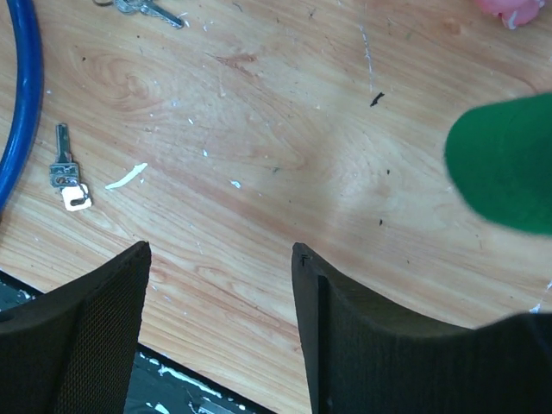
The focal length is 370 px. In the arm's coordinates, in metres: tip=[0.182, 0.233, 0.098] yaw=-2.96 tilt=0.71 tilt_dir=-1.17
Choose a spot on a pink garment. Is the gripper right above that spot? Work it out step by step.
Pink garment: at (515, 17)
Spot straight below the gripper: (251, 212)
Error right in the image: about 0.128 m
Error up in the image: about 0.104 m
Image right, in the arm's axes = (cos(yaw), sin(yaw)) = (cos(-2.96), sin(-2.96)) = (-0.984, -0.181)
Image up, in the arm's axes = (-sin(yaw), cos(yaw)) = (0.181, -0.984)
Move = error right * image right + error up * image up = 0.128 * (-0.984, -0.181) + 0.104 * (0.181, -0.984) = (-0.107, -0.126) m
New position = tip + move = (0.182, 0.233) + (-0.107, -0.126) = (0.075, 0.107) m
Distance to move = sqrt((-0.107)^2 + (-0.126)^2) = 0.165 m
Lined up (within 0.02 m)? 0.165 >= 0.02, so no
